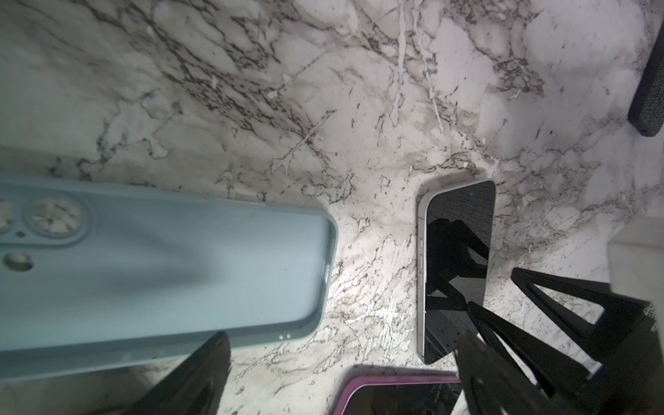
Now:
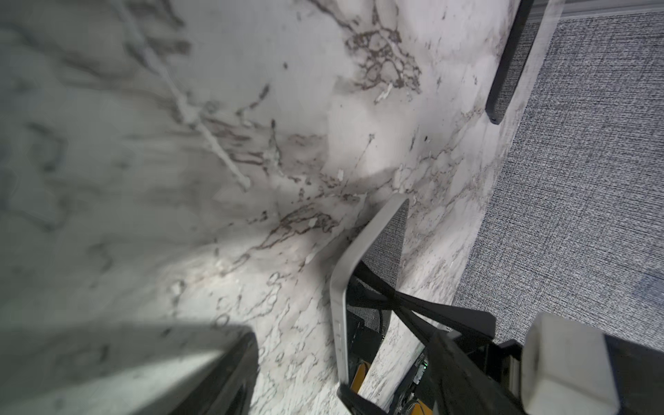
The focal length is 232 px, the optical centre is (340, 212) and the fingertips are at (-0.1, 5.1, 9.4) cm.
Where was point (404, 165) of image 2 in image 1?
[530, 149]
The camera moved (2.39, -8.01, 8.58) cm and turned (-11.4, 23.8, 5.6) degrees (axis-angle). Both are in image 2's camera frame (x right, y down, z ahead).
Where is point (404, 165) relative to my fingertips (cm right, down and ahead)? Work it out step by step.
Match in image 1: (530, 149)
Lens distortion: small
Without the rotation = (530, 149) rotated by (11.4, -23.8, -5.6) degrees = (404, 102)
Disparity in y = 102 - 165 = -63 px
Pixels from centre = 102 - 212 = -110 px
Depth = (focal length · move down - pixels from centre · move ahead) / disparity = (232 · (-8.01) - (-110) · 8.58) / (-63) = (-1858.32 - (-943.8)) / (-63) = -914.52 / (-63) = 14.5 cm
Right of the camera = (x - centre x) · depth / focal length = (404 - 340) · 14.5 / 232 = 4.0 cm
Down from the camera = (y - centre y) · depth / focal length = (165 - 212) · 14.5 / 232 = -2.9 cm
From the fingertips = (right, down, depth) - fingertips = (4.0, -2.9, 14.5) - (-0.1, 5.1, 9.4) = (4.1, -8.0, 5.1) cm
Between the fingers? no
